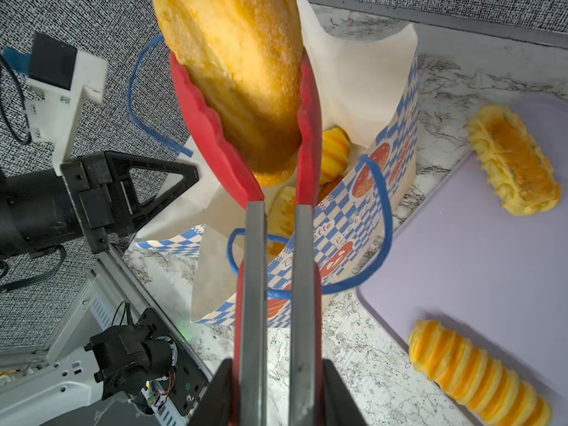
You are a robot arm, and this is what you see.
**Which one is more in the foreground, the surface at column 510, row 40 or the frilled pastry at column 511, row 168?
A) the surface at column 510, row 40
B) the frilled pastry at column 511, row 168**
B

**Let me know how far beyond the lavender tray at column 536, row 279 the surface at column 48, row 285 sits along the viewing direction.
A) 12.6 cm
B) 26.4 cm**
B

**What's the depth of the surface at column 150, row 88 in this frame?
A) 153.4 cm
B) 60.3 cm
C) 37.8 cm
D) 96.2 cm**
B

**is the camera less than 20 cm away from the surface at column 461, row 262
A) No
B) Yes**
A

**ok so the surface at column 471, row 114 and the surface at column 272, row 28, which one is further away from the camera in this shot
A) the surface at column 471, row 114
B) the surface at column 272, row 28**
A

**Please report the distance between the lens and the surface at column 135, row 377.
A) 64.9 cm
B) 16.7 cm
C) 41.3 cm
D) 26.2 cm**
C

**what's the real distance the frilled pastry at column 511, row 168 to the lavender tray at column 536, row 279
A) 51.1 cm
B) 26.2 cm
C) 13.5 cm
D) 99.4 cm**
C

